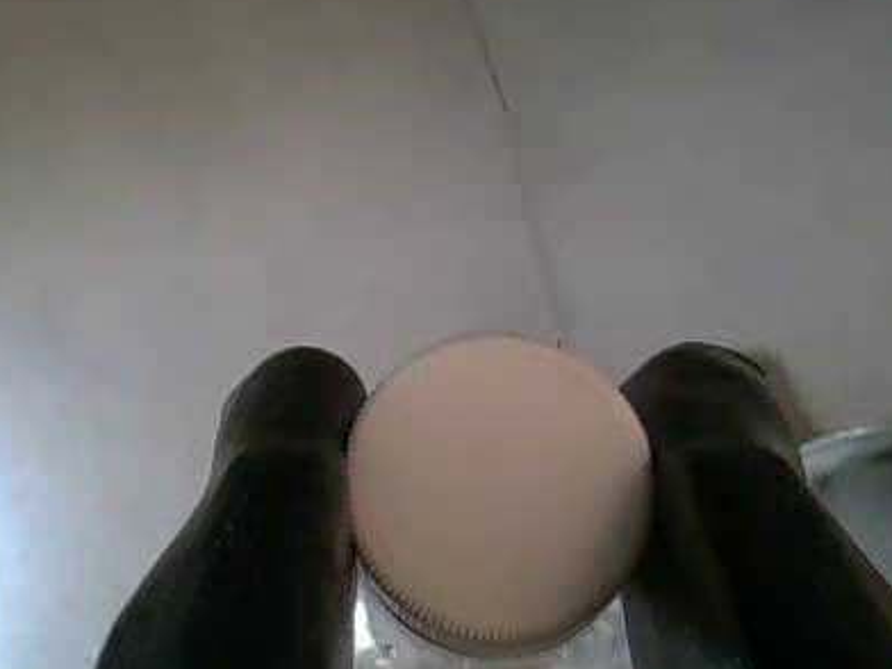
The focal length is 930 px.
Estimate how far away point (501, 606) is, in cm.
7.9
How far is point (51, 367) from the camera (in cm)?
70.9
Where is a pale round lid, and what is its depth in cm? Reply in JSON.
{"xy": [499, 456], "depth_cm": 8.3}
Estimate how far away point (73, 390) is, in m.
0.707
